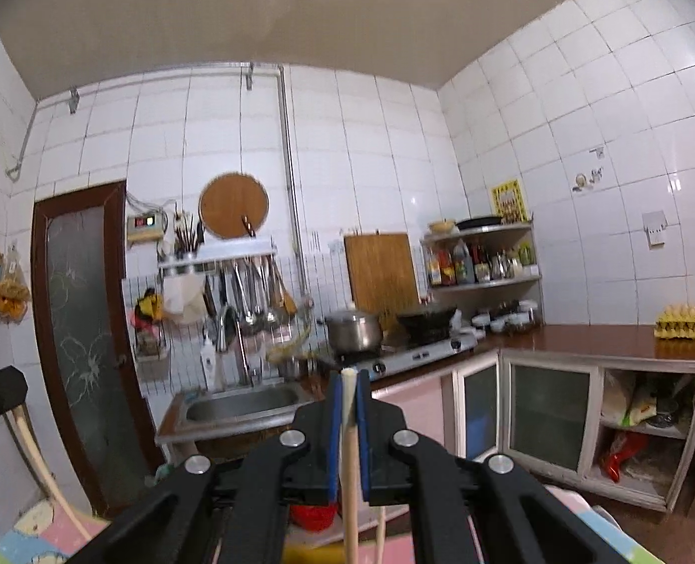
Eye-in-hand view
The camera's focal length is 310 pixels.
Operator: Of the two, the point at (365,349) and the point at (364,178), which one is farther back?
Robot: the point at (364,178)
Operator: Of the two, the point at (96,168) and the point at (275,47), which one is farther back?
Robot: the point at (275,47)
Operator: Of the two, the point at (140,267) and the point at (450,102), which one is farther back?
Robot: the point at (450,102)
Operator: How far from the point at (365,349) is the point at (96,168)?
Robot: 1.73 m
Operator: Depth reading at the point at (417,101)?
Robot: 2.12 m
